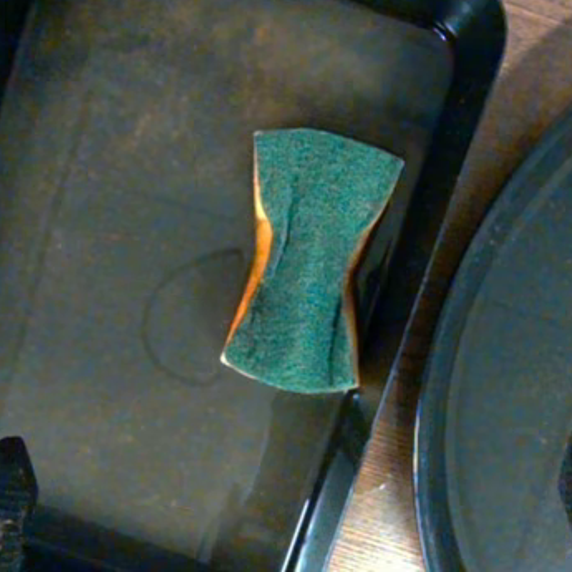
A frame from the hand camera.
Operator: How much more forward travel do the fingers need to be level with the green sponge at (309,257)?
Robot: 10.7 centimetres
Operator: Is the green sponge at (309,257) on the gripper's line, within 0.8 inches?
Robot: Yes
